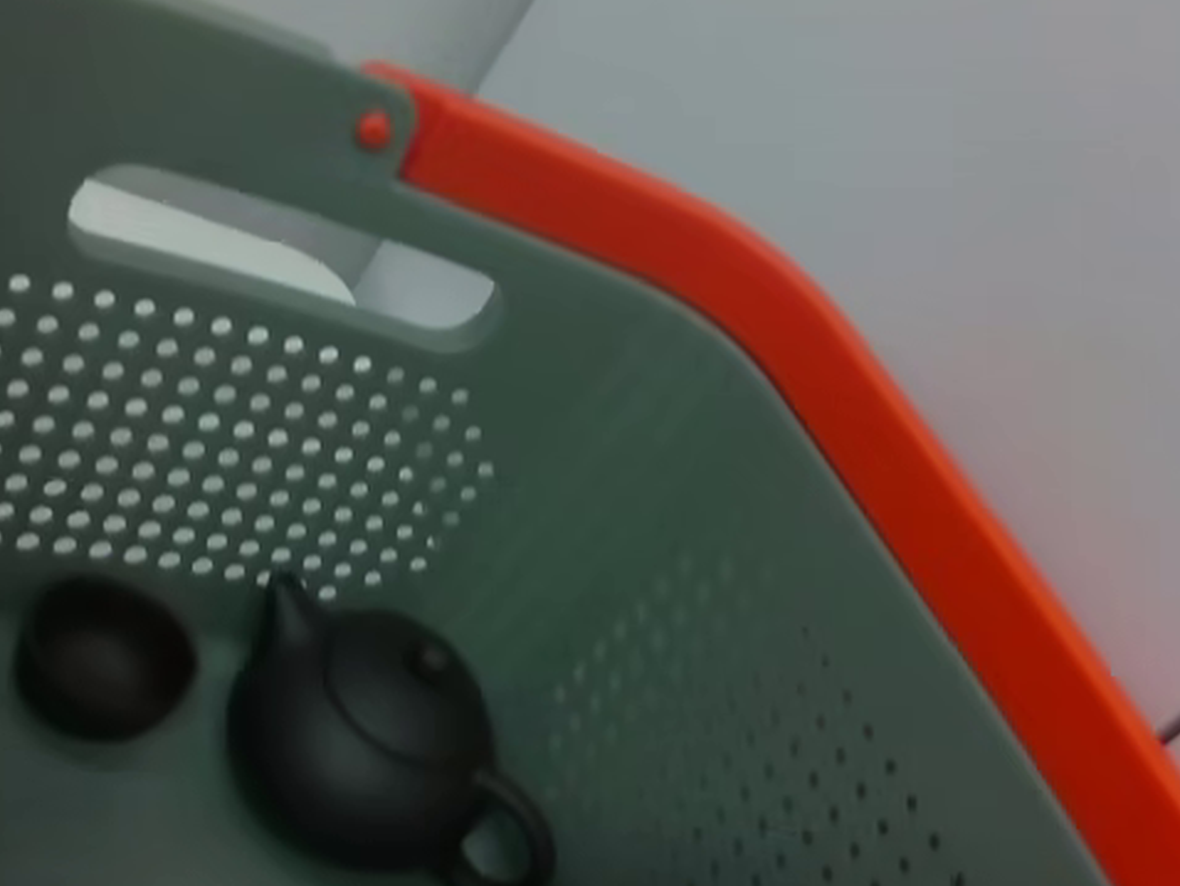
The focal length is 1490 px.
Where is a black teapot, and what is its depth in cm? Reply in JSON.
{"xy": [361, 739], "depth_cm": 39.7}
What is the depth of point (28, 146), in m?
0.30
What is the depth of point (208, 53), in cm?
30.1
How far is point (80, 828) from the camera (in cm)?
38.3
